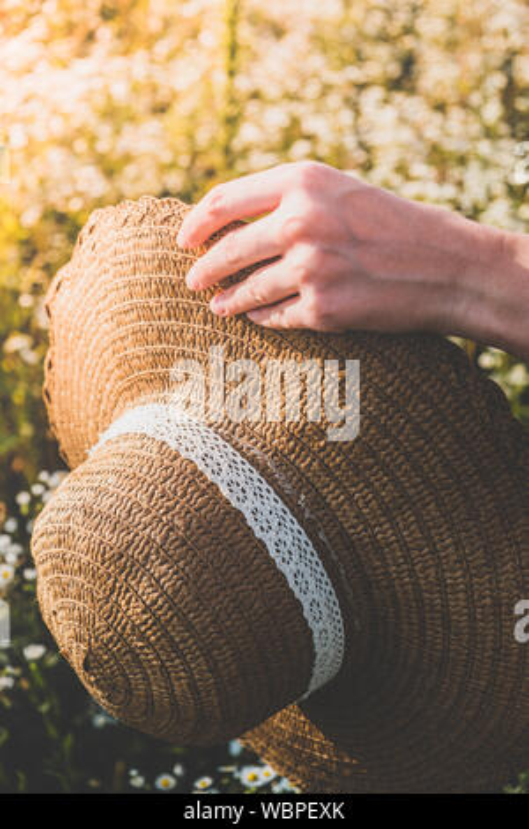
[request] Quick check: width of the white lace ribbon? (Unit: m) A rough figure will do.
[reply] Around 0.02 m.
